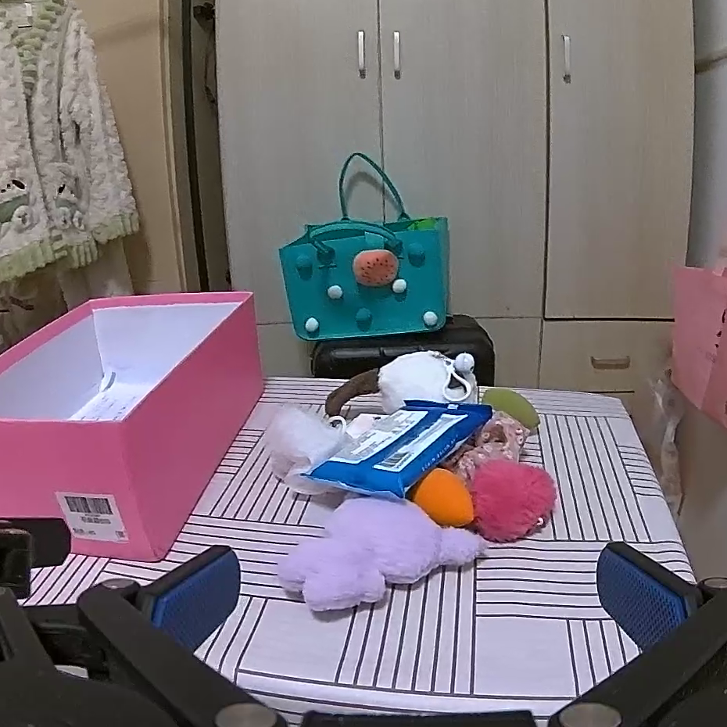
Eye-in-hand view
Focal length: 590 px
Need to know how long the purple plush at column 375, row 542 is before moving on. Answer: about 3.9in
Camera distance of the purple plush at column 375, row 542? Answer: about 13.3in
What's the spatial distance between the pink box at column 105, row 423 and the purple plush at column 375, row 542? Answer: about 7.0in
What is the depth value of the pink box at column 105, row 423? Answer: about 12.3in
